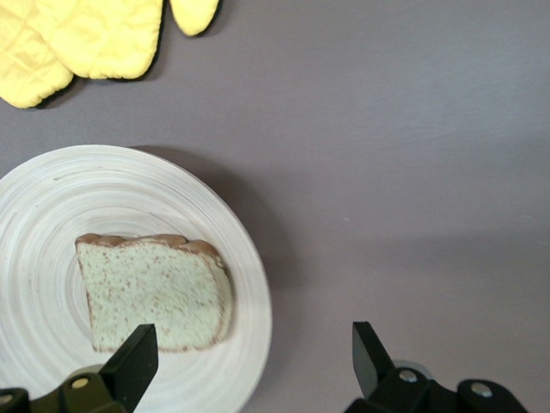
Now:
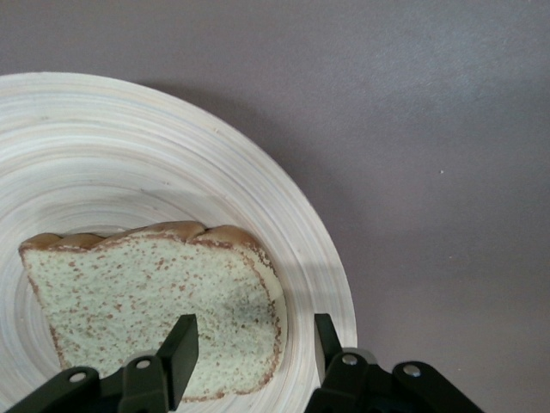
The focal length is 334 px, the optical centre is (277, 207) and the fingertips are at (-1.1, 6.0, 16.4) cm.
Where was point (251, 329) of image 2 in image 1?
[206, 306]
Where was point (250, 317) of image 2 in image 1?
[206, 298]
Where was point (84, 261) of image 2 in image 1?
[111, 253]
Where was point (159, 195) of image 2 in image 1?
[160, 217]
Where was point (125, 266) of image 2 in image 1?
[135, 258]
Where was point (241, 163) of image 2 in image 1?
[208, 204]
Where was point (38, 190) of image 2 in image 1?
[90, 207]
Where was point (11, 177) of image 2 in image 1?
[76, 198]
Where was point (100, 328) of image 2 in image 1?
[116, 296]
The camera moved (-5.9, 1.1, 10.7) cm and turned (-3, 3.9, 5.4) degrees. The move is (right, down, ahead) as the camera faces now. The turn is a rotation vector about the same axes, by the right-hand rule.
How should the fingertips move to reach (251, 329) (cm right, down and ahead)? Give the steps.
In image 1: (206, 306)
Lens distortion: small
Without the rotation = (206, 306) rotated by (3, -3.9, -5.4) degrees = (192, 296)
Disparity in x = 192 - 251 = -59 px
Pixels from centre = 192 - 277 = -85 px
Depth = (focal length * move right - pixels from centre * move ahead) / disparity = (334 * (-5.9) - (-85) * 10.7) / (-59) = (-1970.6 - (-909.5)) / (-59) = -1061.1 / (-59) = 18.0 cm
Right of the camera = (x - centre x) * depth / focal length = (251 - 277) * 18.0 / 334 = -1.4 cm
Down from the camera = (y - centre y) * depth / focal length = (329 - 207) * 18.0 / 334 = 6.6 cm
From the fingertips = (right, down, depth) - fingertips = (-1.4, 6.6, 18.0) - (-1.1, 6.0, 16.4) = (-0.3, 0.6, 1.6) cm
Between the fingers? no
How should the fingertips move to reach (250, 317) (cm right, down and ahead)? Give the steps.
In image 1: (206, 298)
Lens distortion: small
Without the rotation = (206, 298) rotated by (3, -3.9, -5.4) degrees = (191, 288)
Disparity in x = 191 - 250 = -59 px
Pixels from centre = 191 - 277 = -86 px
Depth = (focal length * move right - pixels from centre * move ahead) / disparity = (334 * (-5.9) - (-86) * 10.7) / (-59) = (-1970.6 - (-920.2)) / (-59) = -1050.4 / (-59) = 17.8 cm
Right of the camera = (x - centre x) * depth / focal length = (250 - 277) * 17.8 / 334 = -1.4 cm
Down from the camera = (y - centre y) * depth / focal length = (317 - 207) * 17.8 / 334 = 5.9 cm
From the fingertips = (right, down, depth) - fingertips = (-1.4, 5.9, 17.8) - (-1.1, 6.0, 16.4) = (-0.3, -0.1, 1.4) cm
Between the fingers? maybe
